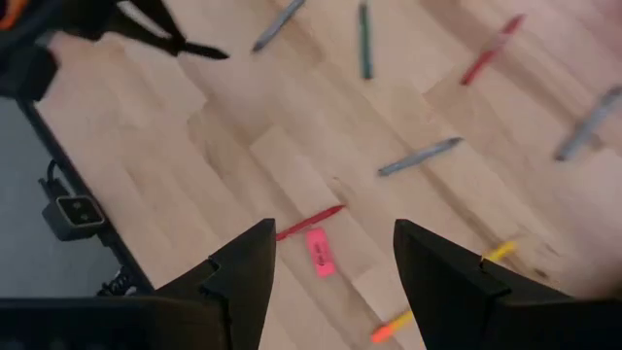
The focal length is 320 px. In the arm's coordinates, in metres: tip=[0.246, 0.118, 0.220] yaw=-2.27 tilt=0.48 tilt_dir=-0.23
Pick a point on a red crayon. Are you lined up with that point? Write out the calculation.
Red crayon: pixel (310, 223)
Where the gripper would land: (368, 208)
Offset right in the image: about -0.062 m
Offset up in the image: about -0.015 m
Image right, in the arm's axes = (cos(yaw), sin(yaw)) = (cos(-2.27), sin(-2.27)) = (-0.644, -0.765)
Image up, in the arm's axes = (-sin(yaw), cos(yaw)) = (0.765, -0.644)
Move = offset right * image right + offset up * image up = -0.062 * (-0.644, -0.765) + (-0.015) * (0.765, -0.644) = (0.028, 0.057) m
Target = tip + move = (0.246, 0.118) + (0.028, 0.057) = (0.274, 0.175) m
Distance to move = sqrt(0.028^2 + 0.057^2) = 0.064 m
Lined up (within 0.02 m)? 0.064 >= 0.02, so no
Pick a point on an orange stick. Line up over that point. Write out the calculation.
Orange stick: pixel (403, 321)
Where the gripper would land: (368, 208)
Offset right in the image: about 0.035 m
Offset up in the image: about -0.113 m
Image right, in the arm's axes = (cos(yaw), sin(yaw)) = (cos(-2.27), sin(-2.27)) = (-0.644, -0.765)
Image up, in the arm's axes = (-sin(yaw), cos(yaw)) = (0.765, -0.644)
Move = offset right * image right + offset up * image up = 0.035 * (-0.644, -0.765) + (-0.113) * (0.765, -0.644) = (-0.109, 0.046) m
Target = tip + move = (0.246, 0.118) + (-0.109, 0.046) = (0.137, 0.164) m
Distance to move = sqrt((-0.109)^2 + 0.046^2) = 0.118 m
Lined up to begin with (within 0.02 m)? 0.118 >= 0.02, so no
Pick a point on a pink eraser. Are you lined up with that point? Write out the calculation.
Pink eraser: pixel (319, 250)
Where the gripper would land: (368, 208)
Offset right in the image: about -0.051 m
Offset up in the image: about -0.045 m
Image right, in the arm's axes = (cos(yaw), sin(yaw)) = (cos(-2.27), sin(-2.27)) = (-0.644, -0.765)
Image up, in the arm's axes = (-sin(yaw), cos(yaw)) = (0.765, -0.644)
Move = offset right * image right + offset up * image up = -0.051 * (-0.644, -0.765) + (-0.045) * (0.765, -0.644) = (-0.002, 0.068) m
Target = tip + move = (0.246, 0.118) + (-0.002, 0.068) = (0.244, 0.186) m
Distance to move = sqrt((-0.002)^2 + 0.068^2) = 0.068 m
Lined up (within 0.02 m)? 0.068 >= 0.02, so no
